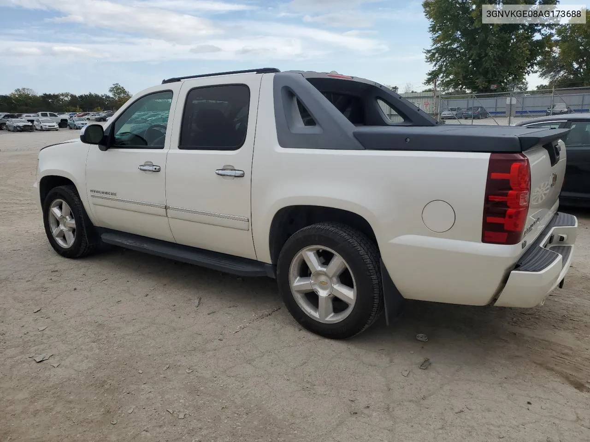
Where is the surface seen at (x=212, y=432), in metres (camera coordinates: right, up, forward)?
(-0.43, -1.10, 2.49)

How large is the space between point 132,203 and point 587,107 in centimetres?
1884

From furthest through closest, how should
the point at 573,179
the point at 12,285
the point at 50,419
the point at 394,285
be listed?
1. the point at 573,179
2. the point at 12,285
3. the point at 394,285
4. the point at 50,419

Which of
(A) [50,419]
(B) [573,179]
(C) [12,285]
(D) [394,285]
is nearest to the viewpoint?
(A) [50,419]

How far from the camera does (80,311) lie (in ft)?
13.1

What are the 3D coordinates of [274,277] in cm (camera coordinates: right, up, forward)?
(-16, -44, 372)

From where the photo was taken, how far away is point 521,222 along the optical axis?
2641 millimetres

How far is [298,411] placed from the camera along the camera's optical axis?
2.65m

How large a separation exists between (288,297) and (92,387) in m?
1.41

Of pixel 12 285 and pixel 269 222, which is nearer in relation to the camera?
pixel 269 222

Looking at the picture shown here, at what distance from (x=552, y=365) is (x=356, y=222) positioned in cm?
153

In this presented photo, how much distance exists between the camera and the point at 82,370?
3.10 metres

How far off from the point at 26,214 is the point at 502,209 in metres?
7.82

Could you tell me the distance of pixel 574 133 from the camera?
718cm

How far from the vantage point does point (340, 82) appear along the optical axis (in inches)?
167

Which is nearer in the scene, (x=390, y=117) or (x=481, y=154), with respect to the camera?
(x=481, y=154)

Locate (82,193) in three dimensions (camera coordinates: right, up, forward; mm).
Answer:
(-2178, 281, 4930)

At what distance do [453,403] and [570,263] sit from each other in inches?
52.3

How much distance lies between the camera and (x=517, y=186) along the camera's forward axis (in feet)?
8.45

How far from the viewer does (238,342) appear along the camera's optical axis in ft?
11.3

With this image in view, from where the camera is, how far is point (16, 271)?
5.03 m

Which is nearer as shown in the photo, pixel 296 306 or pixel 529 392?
pixel 529 392

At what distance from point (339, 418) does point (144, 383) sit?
1.22 metres
